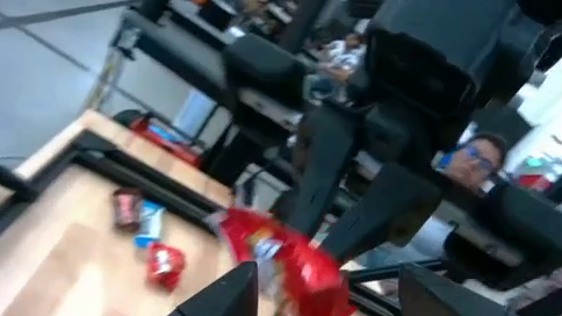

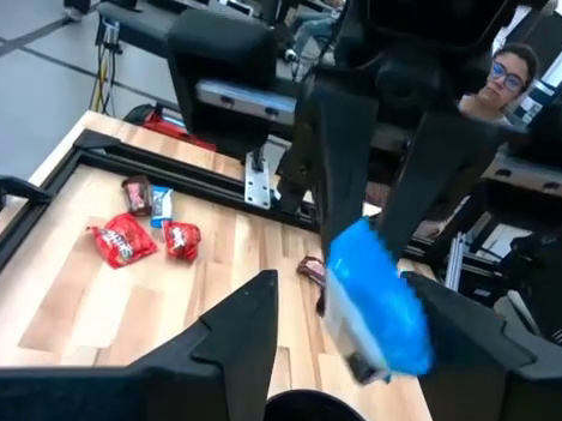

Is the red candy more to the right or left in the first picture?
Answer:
Left
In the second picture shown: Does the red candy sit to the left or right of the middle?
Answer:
Left
